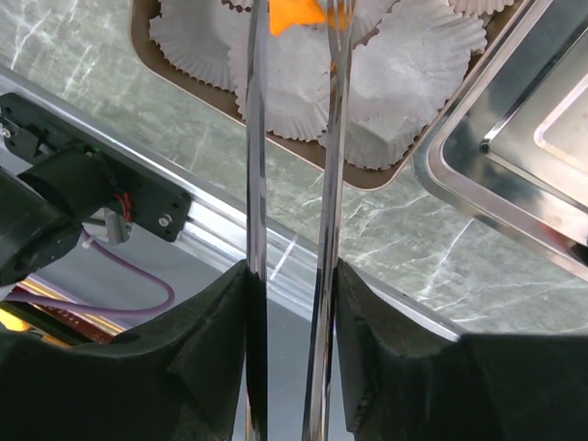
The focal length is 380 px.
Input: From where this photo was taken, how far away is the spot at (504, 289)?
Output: It's roughly 31.8 centimetres from the lens.
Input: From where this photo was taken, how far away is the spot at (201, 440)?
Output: It's roughly 8.2 centimetres from the lens.
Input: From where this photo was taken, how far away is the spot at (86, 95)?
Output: It's roughly 33.9 centimetres from the lens.
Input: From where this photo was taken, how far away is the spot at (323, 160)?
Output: It's roughly 25.1 centimetres from the lens.
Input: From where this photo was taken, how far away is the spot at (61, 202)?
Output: It's roughly 32.3 centimetres from the lens.
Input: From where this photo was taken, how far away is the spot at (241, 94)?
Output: It's roughly 24.1 centimetres from the lens.
